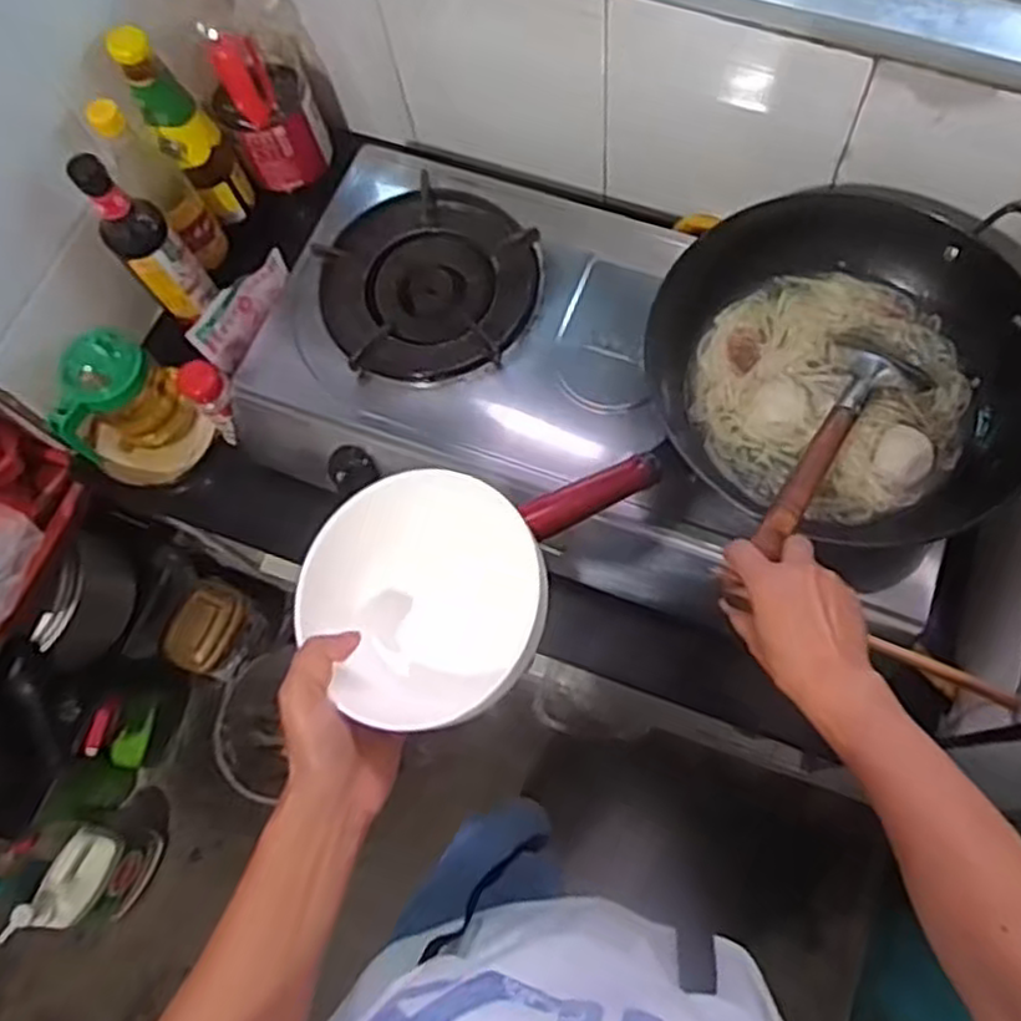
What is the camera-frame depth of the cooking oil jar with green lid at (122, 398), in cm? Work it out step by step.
Opposite edges: (62, 353), (192, 469)
Real size across the line of sight ~ 18.7 cm
Size in pixels = sqrt((192 - 62)**2 + (469 - 353)**2) = 174 px
Focal length ~ 850 px
Depth = focal length * real size / size in pixels = 850 * 18.7 / 174 = 91.4 cm
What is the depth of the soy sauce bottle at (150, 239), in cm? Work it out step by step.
Opposite edges: (68, 160), (206, 307)
Real size across the line of sight ~ 20.9 cm
Size in pixels = sqrt((206 - 68)**2 + (307 - 160)**2) = 202 px
Depth = focal length * real size / size in pixels = 850 * 20.9 / 202 = 87.9 cm
